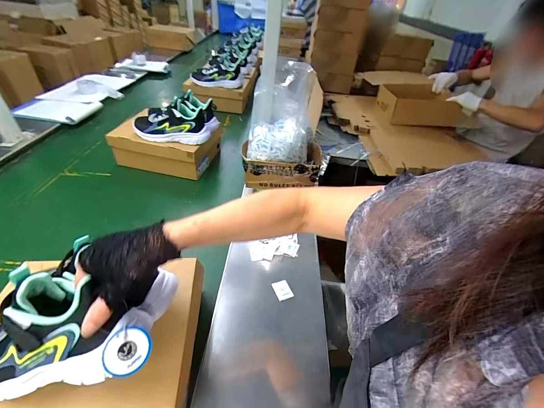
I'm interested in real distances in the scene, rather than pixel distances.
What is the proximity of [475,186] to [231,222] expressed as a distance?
9.65 inches

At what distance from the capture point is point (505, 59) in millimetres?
1095

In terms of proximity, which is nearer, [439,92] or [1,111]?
[1,111]

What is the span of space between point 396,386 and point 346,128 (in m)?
1.267

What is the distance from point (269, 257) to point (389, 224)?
1.490 ft

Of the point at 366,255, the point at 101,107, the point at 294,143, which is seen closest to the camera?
the point at 366,255

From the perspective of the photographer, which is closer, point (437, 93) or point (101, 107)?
point (101, 107)

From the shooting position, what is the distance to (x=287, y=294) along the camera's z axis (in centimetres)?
58.4

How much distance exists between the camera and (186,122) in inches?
32.85

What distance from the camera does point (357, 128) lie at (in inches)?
50.59

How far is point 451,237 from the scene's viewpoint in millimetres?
198

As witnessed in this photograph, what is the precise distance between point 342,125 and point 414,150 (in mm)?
375

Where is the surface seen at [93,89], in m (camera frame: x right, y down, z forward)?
(-0.974, -0.625, 1.403)

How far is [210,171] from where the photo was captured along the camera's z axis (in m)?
0.991

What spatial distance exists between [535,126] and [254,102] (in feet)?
4.248

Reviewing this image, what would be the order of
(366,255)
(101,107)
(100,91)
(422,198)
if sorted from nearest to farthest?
(422,198) → (366,255) → (101,107) → (100,91)

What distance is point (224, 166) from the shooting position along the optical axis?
1.061 m

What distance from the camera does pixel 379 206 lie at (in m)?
0.250

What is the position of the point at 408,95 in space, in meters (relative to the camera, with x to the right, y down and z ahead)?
(0.727, -0.576, 1.367)

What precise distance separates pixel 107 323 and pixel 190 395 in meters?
0.247

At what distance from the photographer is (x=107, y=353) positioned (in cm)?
27.9

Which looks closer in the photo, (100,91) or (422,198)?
(422,198)

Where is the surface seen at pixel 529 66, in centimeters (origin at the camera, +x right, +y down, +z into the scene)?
(110.8, -59.4, 110.6)
